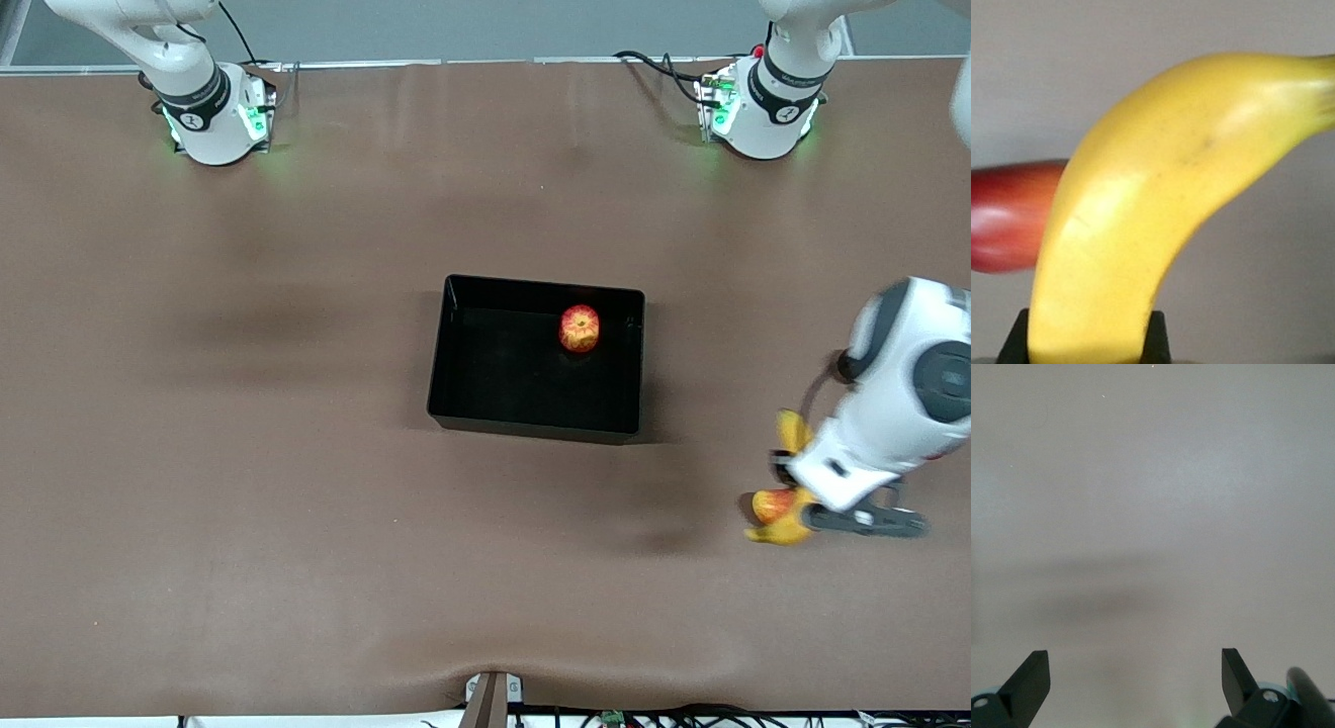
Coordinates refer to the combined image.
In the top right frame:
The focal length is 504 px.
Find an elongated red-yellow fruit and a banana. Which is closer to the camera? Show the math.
Elongated red-yellow fruit: pixel (983, 218), depth ≈ 27.9 cm
Banana: pixel (1144, 225), depth ≈ 12.6 cm
Depths: 12.6 < 27.9
Answer: banana
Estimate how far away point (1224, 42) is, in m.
0.312
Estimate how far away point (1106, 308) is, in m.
0.128
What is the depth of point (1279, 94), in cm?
12.6
